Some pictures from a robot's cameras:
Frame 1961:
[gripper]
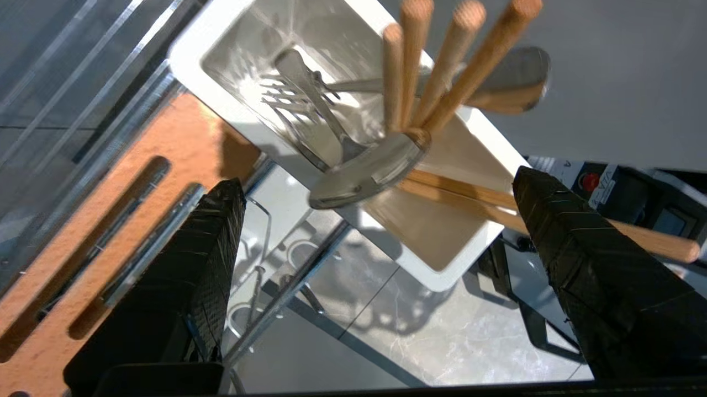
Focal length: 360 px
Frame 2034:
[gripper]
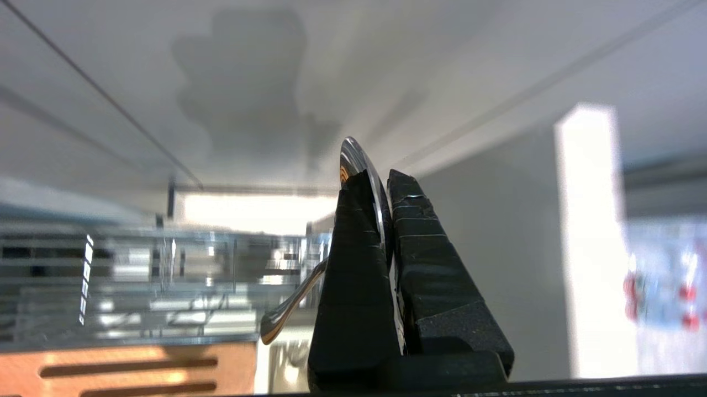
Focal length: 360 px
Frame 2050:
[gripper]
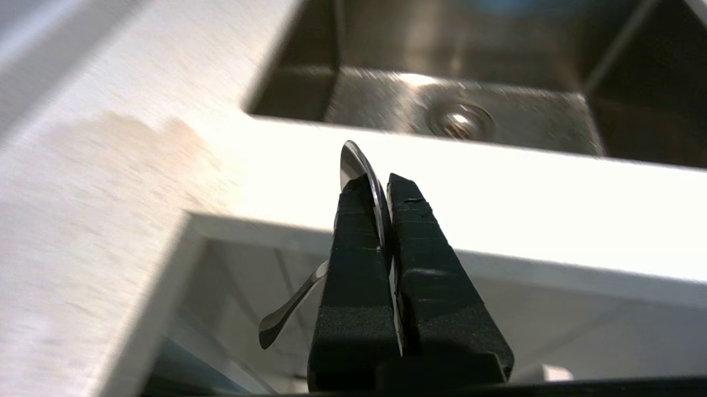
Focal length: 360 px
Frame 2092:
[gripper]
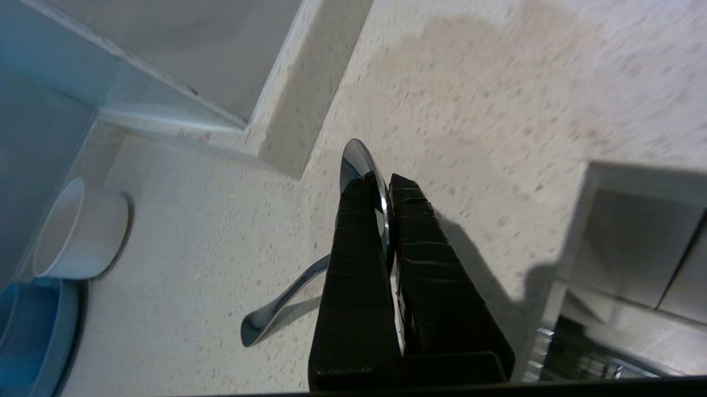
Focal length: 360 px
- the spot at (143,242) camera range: 15.2 inches
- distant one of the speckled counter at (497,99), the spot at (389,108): the spot at (389,108)
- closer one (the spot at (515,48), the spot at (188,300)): the spot at (515,48)
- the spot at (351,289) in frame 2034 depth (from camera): 3.3 inches
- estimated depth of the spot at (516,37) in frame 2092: 7.5 inches
